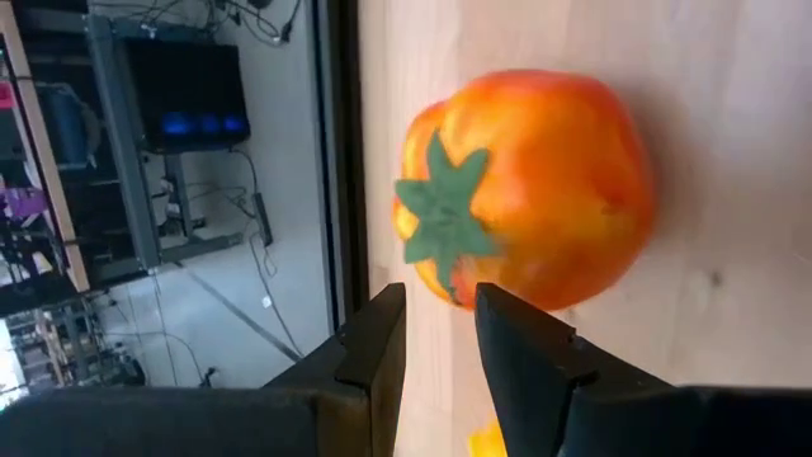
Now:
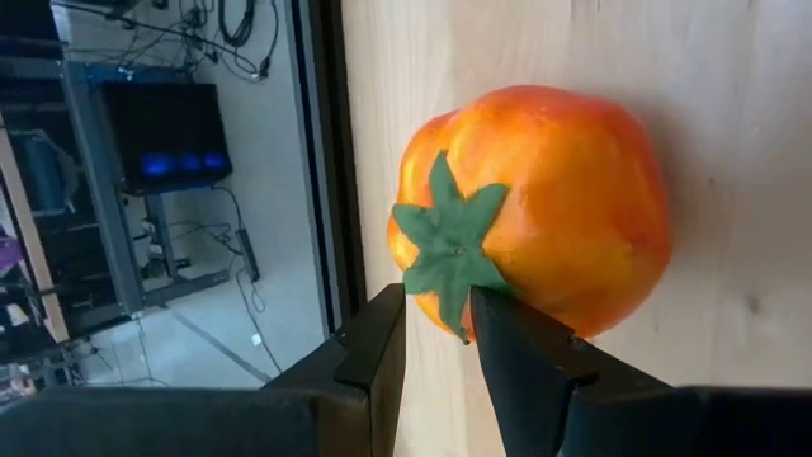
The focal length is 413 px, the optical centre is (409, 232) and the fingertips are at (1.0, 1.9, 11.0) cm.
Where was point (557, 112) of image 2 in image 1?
[540, 95]
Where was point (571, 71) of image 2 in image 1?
[565, 57]
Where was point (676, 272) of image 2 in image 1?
[651, 248]
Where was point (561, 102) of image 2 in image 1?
[546, 86]
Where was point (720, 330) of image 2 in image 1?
[684, 302]
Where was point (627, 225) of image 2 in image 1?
[606, 194]
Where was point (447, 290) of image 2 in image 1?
[442, 255]
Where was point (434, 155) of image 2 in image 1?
[430, 133]
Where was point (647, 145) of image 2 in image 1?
[628, 124]
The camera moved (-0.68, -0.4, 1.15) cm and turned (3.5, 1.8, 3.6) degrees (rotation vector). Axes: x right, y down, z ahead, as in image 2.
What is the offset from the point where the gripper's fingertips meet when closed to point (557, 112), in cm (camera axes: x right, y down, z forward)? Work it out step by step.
Same point in image 1: (540, 95)
Lens distortion: small
Without the rotation = (540, 95) rotated by (-3.5, -1.8, -3.6) degrees = (516, 116)
Disparity in x = 516 − 557 = -41 px
Pixels from centre = 516 − 409 = 107 px
Depth = (focal length × move right − pixels from centre × move ahead) / disparity = (413 × (-0.68) − 107 × 1.15) / (-41) = (-280.84 − 123.05) / (-41) = -403.89 / (-41) = 9.9 cm
Right of the camera = (x − centre x) × depth / focal length = (557 − 409) × 9.9 / 413 = 3.5 cm
Down from the camera = (y − centre y) × depth / focal length = (112 − 232) × 9.9 / 413 = -2.9 cm
From the fingertips = (right, down, depth) − fingertips = (3.5, -2.9, 9.9) − (1.0, 1.9, 11.0) = (2.5, -4.8, -1.1) cm
Between the fingers? no
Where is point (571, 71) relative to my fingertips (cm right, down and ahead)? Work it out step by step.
Same point in image 1: (565, 57)
Lens distortion: small
Without the rotation = (565, 57) rotated by (-3.5, -1.8, -3.6) degrees = (537, 79)
Disparity in x = 537 − 571 = -34 px
Pixels from centre = 537 − 409 = 128 px
Depth = (focal length × move right − pixels from centre × move ahead) / disparity = (413 × (-0.68) − 128 × 1.15) / (-34) = (-280.84 − 147.2) / (-34) = -428.04 / (-34) = 12.6 cm
Right of the camera = (x − centre x) × depth / focal length = (571 − 409) × 12.6 / 413 = 4.9 cm
Down from the camera = (y − centre y) × depth / focal length = (71 − 232) × 12.6 / 413 = -4.9 cm
From the fingertips = (right, down, depth) − fingertips = (4.9, -4.9, 12.6) − (1.0, 1.9, 11.0) = (3.9, -6.8, 1.6) cm
Between the fingers? no
